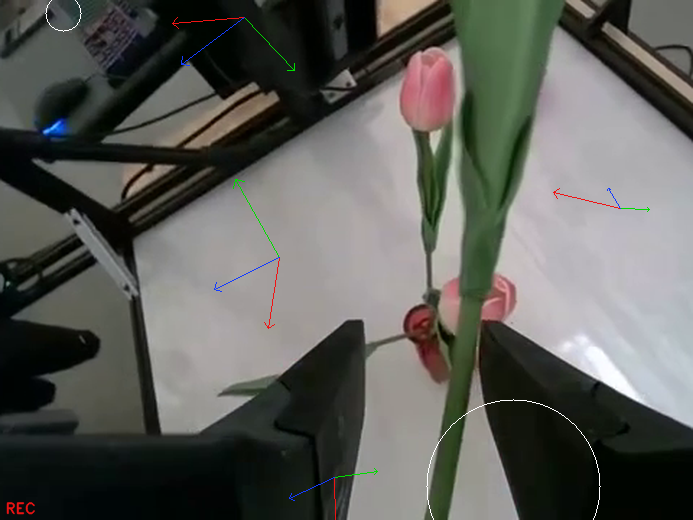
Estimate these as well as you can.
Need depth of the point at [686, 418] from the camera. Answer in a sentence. The point at [686, 418] lies at roughly 15.4 inches from the camera.
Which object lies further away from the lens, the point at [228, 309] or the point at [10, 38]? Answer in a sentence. Between the point at [228, 309] and the point at [10, 38], the greater distance from the camera belongs to the point at [10, 38].
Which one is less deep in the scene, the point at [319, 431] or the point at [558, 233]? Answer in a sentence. Of the point at [319, 431] and the point at [558, 233], the one in front from the camera's view is the point at [319, 431].
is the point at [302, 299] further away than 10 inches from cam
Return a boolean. True
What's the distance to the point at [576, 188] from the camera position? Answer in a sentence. The point at [576, 188] has a depth from the camera of 20.6 inches.
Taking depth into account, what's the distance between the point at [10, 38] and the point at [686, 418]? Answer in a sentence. The distance from the point at [10, 38] to the point at [686, 418] is 61.1 inches.
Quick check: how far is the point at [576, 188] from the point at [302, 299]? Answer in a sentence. The 3D distance between the point at [576, 188] and the point at [302, 299] comes to 14.2 inches.
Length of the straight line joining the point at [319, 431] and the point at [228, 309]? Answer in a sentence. The actual distance between the point at [319, 431] and the point at [228, 309] is close to 24.1 inches.
